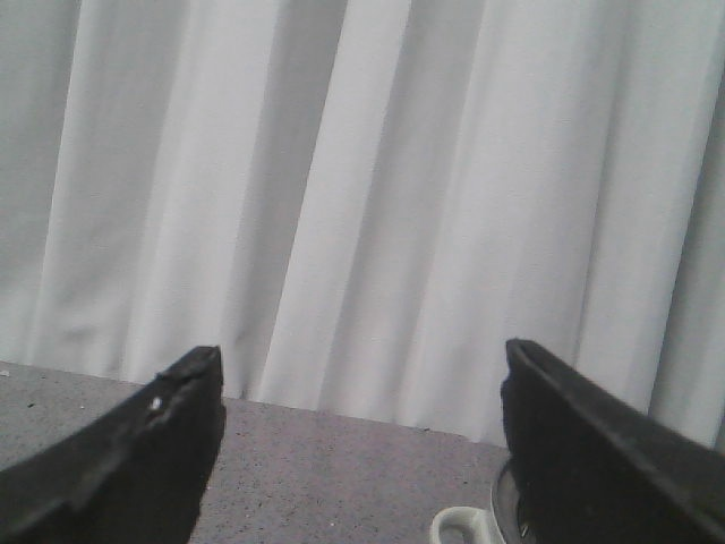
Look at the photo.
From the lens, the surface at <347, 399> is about 710 millimeters away.
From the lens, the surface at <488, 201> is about 653 millimeters away.
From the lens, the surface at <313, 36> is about 642 millimeters away.
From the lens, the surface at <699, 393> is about 700 millimeters away.
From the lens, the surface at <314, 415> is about 699 millimeters away.
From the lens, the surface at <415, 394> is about 708 millimeters away.
